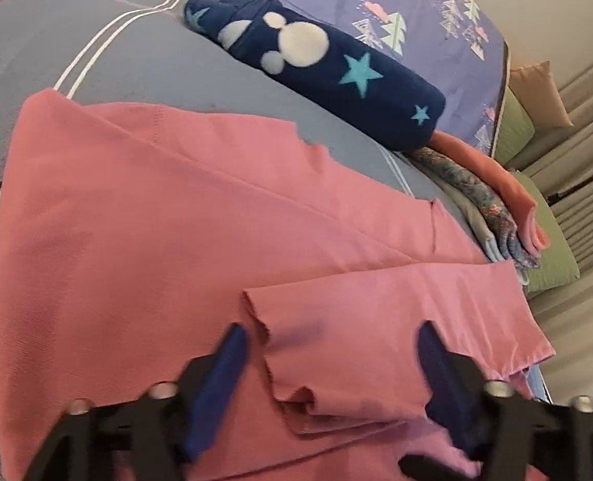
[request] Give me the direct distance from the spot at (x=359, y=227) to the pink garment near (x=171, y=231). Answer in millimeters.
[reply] About 128 millimeters
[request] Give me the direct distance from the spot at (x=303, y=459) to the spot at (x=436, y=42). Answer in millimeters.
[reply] About 1051 millimeters
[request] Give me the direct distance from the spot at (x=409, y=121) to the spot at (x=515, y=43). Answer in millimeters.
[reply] About 1239 millimeters
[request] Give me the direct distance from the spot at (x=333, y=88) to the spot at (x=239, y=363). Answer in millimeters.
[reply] About 327 millimeters
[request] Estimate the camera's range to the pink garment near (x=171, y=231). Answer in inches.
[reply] About 5.0 inches
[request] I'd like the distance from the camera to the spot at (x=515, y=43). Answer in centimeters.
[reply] About 95.4 centimeters
